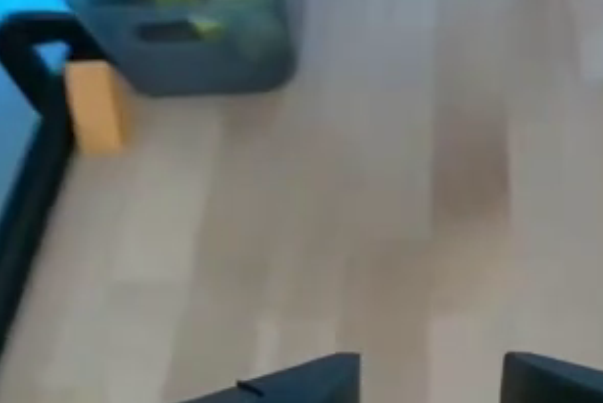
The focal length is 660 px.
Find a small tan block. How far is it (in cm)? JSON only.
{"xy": [97, 86], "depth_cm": 44.1}
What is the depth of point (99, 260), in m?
0.405
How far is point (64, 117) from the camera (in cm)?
45.1
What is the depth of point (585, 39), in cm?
45.9
